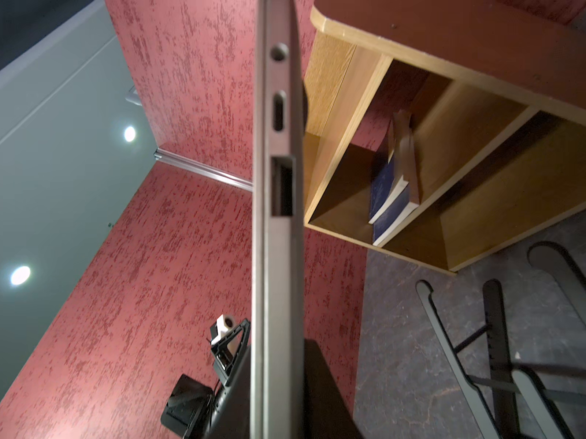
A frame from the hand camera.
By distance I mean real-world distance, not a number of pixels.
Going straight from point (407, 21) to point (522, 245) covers 36.0 centimetres.
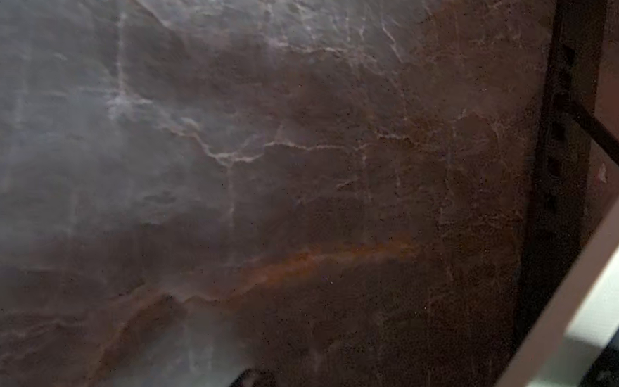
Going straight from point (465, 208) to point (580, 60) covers 8.7 centimetres.
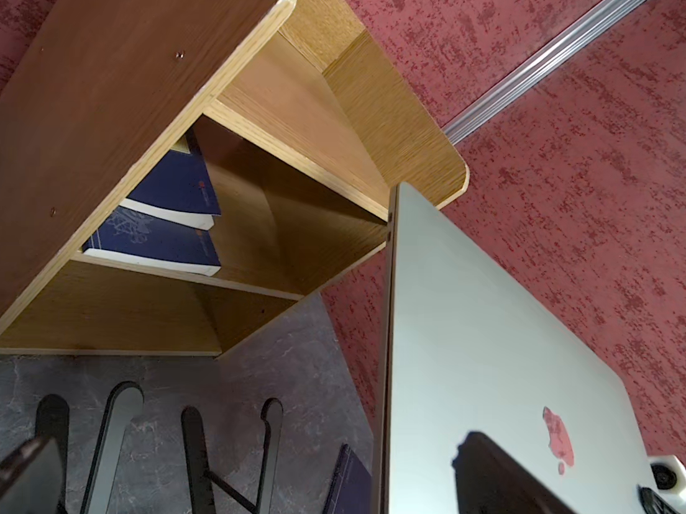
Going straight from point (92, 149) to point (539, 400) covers 33.5 centimetres.
